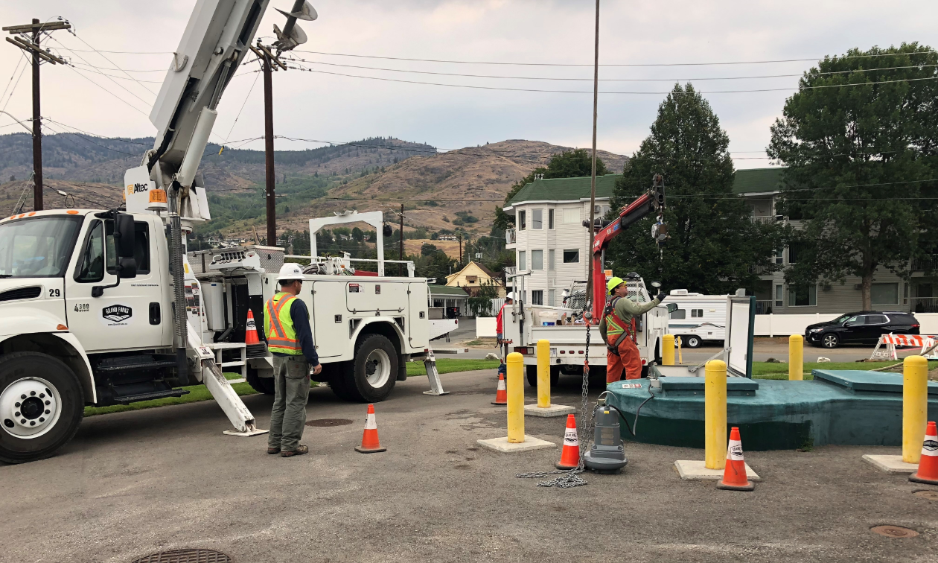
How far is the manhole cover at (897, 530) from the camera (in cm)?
512.5
